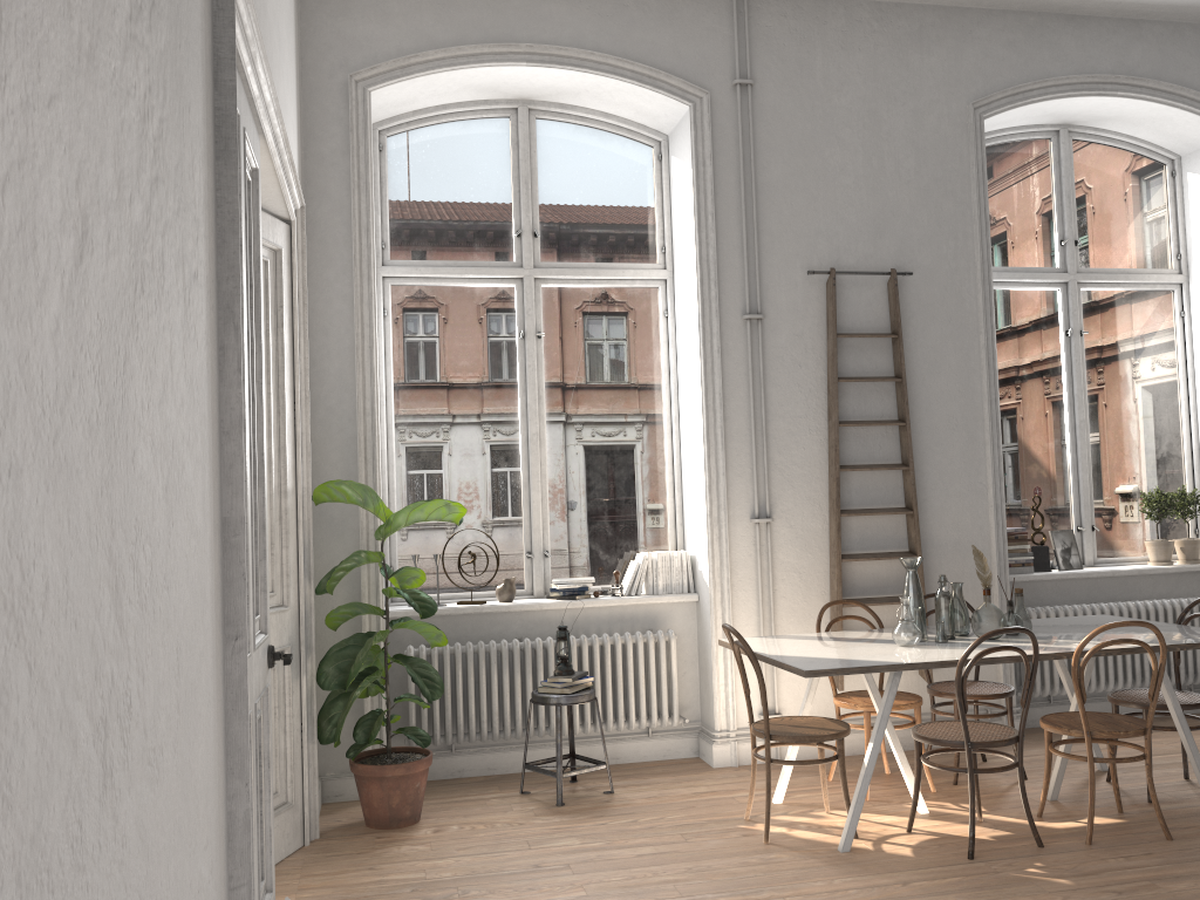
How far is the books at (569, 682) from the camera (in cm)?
541.3
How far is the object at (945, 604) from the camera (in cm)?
491.4
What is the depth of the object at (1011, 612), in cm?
497.3
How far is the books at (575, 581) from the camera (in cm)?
601.0
